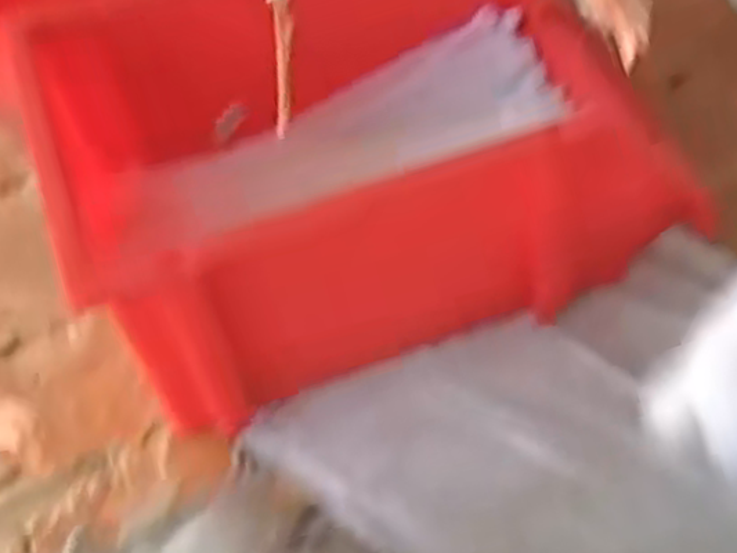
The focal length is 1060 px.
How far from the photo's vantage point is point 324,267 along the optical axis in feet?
1.26

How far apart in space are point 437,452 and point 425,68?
19.2 centimetres

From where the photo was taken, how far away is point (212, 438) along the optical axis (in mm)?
431

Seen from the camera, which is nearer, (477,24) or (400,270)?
(400,270)

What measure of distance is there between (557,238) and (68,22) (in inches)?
8.31

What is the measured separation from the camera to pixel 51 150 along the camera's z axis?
1.246 ft

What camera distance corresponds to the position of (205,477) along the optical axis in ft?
1.39

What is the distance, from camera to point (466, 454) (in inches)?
16.43

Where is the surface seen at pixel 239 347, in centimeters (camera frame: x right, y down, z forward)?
(-4.7, 2.7, 39.2)

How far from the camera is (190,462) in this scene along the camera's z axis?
43.0 centimetres

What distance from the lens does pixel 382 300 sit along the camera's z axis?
0.41 meters

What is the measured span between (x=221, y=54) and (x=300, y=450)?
0.19m

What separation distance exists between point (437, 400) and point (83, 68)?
8.15 inches

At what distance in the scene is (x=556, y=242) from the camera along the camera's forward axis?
0.41m

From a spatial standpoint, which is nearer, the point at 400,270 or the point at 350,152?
the point at 400,270

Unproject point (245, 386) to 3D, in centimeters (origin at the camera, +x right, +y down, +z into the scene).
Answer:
(-4.7, 4.3, 41.0)

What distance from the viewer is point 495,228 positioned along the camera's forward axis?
0.40m

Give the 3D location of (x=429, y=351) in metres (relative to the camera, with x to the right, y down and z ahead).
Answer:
(0.026, 0.032, 0.447)

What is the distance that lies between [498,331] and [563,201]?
0.08 meters

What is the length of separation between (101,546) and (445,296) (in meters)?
0.17
